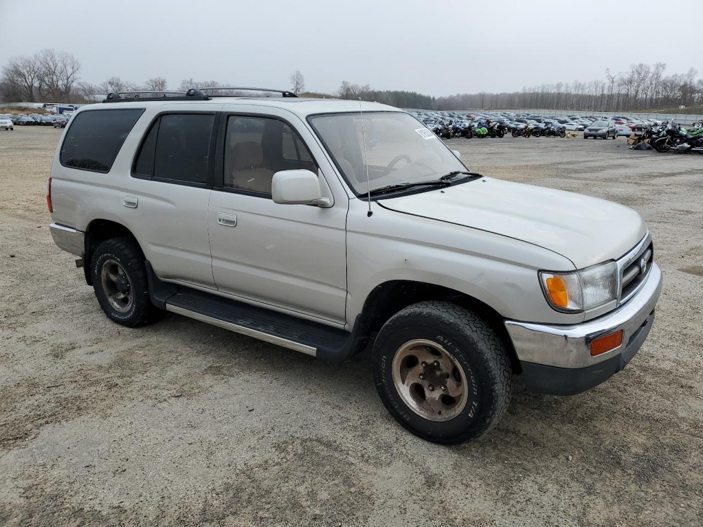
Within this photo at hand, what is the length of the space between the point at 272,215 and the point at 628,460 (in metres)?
2.52

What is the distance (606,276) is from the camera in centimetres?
286

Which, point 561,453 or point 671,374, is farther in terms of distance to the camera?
point 671,374

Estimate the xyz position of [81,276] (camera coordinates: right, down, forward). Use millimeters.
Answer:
(-3089, 154, 6383)

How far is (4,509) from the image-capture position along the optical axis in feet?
8.86

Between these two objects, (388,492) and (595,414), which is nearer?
(388,492)

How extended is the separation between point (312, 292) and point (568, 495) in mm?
1825

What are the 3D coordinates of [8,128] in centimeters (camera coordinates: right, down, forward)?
(-3151, -1244, 5125)

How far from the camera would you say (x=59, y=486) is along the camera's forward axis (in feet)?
9.36

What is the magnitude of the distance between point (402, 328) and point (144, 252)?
2.42 m

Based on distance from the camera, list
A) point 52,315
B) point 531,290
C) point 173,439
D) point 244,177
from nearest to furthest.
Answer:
point 531,290 < point 173,439 < point 244,177 < point 52,315

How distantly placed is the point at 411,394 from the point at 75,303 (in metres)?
3.83

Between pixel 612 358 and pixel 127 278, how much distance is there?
378 cm

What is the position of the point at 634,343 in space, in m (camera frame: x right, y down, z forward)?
(1.55, 0.44, 3.05)

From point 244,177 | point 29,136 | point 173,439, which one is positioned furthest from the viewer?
point 29,136

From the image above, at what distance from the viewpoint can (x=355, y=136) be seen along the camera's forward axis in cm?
375

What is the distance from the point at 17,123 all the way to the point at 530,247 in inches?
3070

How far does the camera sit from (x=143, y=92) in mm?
4988

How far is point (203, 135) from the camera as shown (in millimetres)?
4066

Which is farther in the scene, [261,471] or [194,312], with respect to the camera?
[194,312]

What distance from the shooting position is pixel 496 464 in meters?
3.04

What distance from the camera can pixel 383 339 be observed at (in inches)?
127

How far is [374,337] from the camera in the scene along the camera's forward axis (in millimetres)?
4562
